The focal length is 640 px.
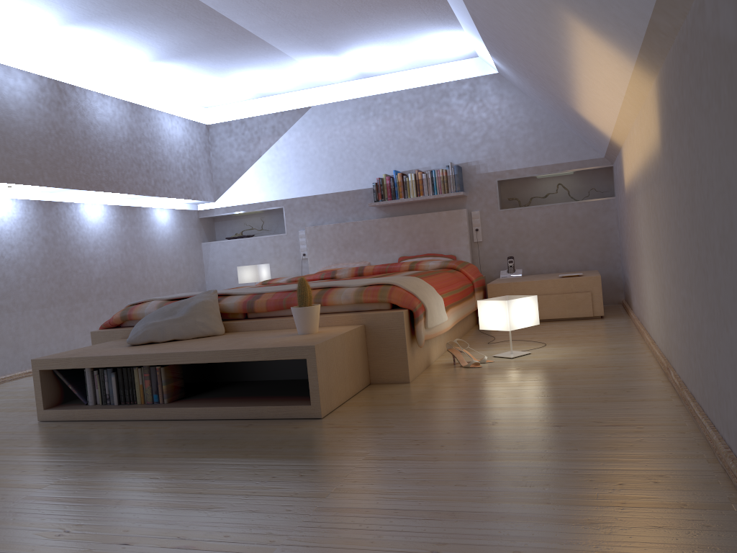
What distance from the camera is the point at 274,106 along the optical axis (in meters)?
6.60

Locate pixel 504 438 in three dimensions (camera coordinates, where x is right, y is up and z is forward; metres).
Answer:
(0.46, -0.54, 2.13)

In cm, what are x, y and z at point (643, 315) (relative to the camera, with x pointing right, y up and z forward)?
(170, -24, 395)

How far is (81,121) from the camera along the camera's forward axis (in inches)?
201

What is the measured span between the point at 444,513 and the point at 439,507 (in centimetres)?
4

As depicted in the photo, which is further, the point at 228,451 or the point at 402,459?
the point at 228,451

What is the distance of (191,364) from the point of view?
3447 millimetres

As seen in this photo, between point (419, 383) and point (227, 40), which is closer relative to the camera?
point (419, 383)

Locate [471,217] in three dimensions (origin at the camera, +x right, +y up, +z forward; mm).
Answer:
(970, 555, 6038)

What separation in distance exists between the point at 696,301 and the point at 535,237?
3893 mm

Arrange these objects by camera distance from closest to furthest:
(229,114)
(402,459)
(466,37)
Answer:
(402,459) → (466,37) → (229,114)

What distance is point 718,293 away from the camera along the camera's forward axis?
66.3 inches

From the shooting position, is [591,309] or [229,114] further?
[229,114]

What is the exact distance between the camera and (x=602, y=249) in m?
5.69

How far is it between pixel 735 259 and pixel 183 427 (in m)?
2.15

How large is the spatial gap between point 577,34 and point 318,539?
2.36m

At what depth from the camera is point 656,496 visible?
156 centimetres

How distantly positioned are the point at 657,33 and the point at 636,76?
25.3 inches

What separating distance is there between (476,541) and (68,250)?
183 inches

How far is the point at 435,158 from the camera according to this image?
20.1 ft

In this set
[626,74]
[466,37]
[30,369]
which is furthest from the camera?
[466,37]

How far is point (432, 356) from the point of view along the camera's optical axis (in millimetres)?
3676

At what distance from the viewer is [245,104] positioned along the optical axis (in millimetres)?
6700
